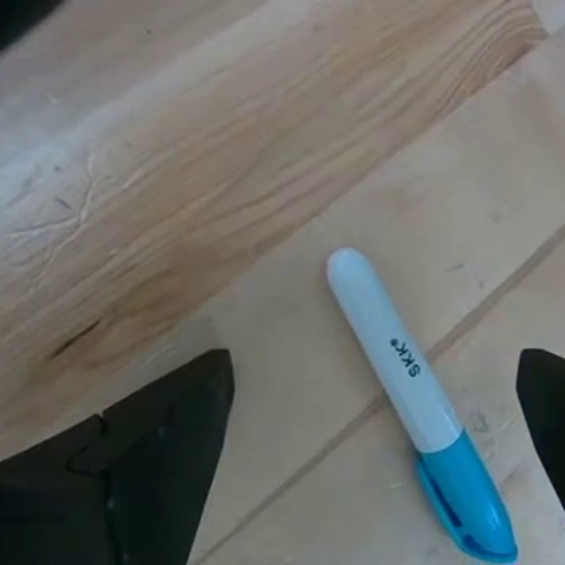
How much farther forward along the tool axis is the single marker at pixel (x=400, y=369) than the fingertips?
Around 0.006 metres
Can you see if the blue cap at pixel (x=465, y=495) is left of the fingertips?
No
